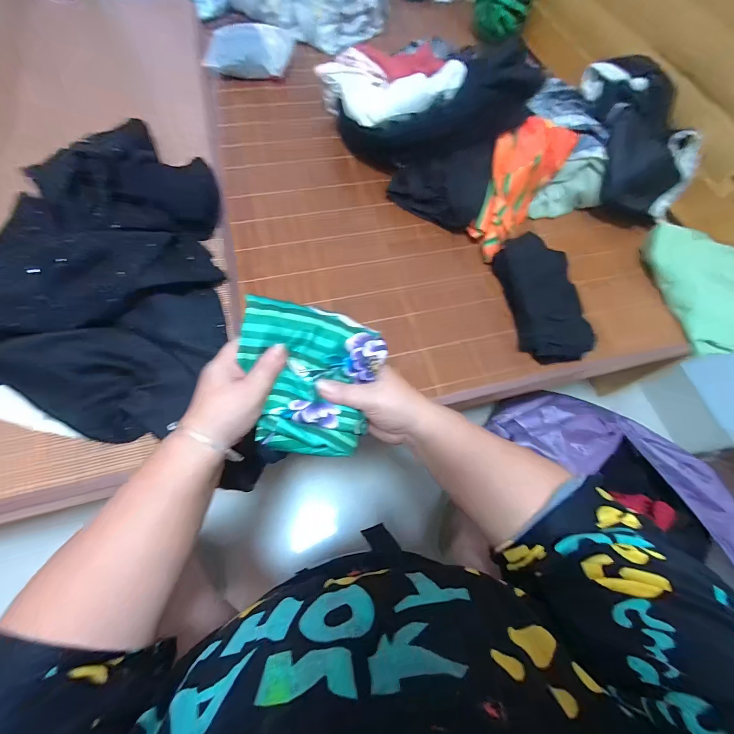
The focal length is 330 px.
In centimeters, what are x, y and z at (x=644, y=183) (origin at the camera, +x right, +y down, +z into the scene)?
(48.2, -31.9, 58.2)

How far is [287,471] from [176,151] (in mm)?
719

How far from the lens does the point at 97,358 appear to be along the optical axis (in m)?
0.394

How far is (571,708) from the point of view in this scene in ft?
0.537

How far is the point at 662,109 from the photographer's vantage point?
0.642m

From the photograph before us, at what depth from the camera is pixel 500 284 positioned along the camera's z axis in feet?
1.811

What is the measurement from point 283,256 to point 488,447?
43.4 cm

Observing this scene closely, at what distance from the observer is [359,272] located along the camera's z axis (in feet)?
1.830

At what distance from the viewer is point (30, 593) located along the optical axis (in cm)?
24.0

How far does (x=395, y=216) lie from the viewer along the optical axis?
1.988 ft

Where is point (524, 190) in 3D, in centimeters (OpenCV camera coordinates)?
(27.1, -30.3, 57.3)

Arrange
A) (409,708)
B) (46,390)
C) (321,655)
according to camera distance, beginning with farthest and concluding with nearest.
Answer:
(46,390)
(321,655)
(409,708)

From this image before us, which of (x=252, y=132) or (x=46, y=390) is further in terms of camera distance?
(x=252, y=132)

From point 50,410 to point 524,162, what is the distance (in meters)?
0.762

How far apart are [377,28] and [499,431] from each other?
111.4cm

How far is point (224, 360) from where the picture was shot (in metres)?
0.311

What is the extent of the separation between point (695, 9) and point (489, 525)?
112.0 cm

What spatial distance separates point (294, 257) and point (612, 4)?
1047 millimetres

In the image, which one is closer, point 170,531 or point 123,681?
point 123,681

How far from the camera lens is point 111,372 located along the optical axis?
1.304ft

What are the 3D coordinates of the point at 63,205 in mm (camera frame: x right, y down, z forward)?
(-395, -209, 435)

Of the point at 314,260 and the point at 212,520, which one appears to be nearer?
the point at 314,260

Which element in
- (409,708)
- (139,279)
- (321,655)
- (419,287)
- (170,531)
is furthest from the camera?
(419,287)
